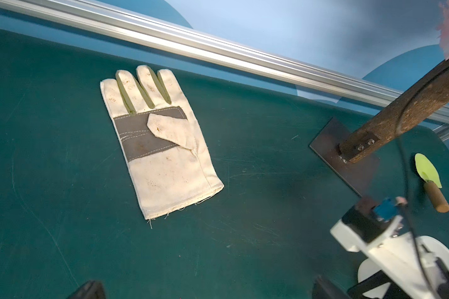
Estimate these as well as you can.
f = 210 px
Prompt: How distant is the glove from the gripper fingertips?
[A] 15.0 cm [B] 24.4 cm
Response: B

